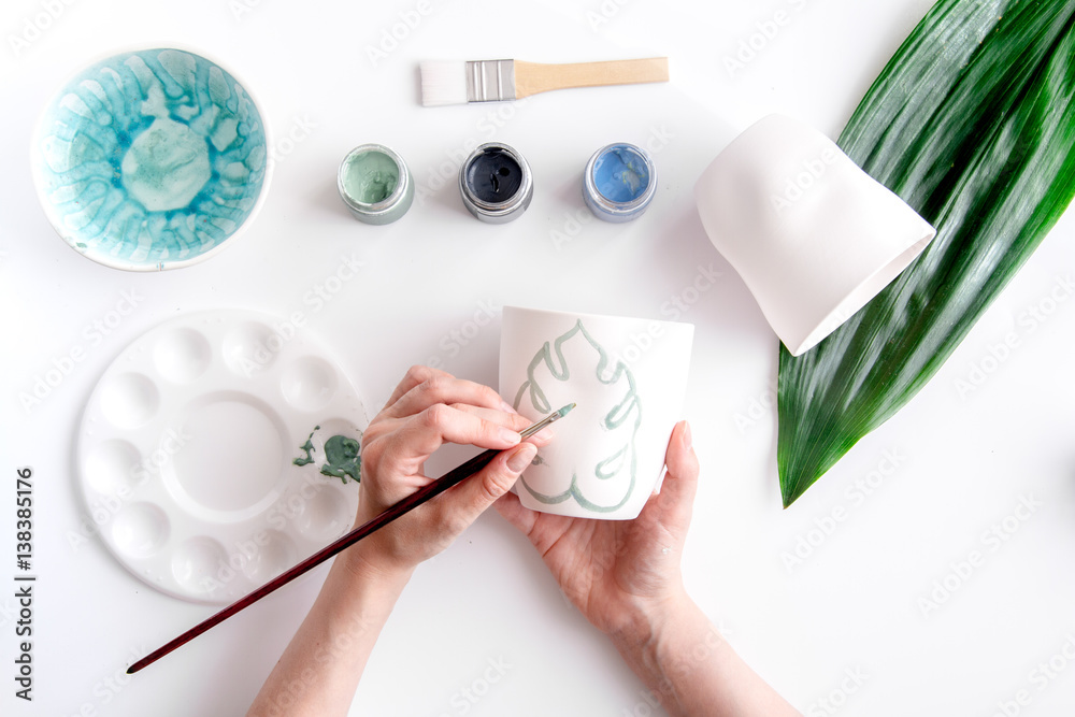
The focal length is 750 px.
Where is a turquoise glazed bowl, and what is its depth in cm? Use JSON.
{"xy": [152, 159], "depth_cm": 43.7}
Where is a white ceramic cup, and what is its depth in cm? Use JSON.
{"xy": [804, 227], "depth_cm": 37.9}
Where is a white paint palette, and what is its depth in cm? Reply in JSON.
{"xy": [217, 453], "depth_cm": 44.4}
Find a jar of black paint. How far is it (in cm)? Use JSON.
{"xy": [496, 183], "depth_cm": 43.2}
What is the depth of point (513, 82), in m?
0.44
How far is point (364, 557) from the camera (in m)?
0.39
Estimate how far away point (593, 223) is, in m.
0.45
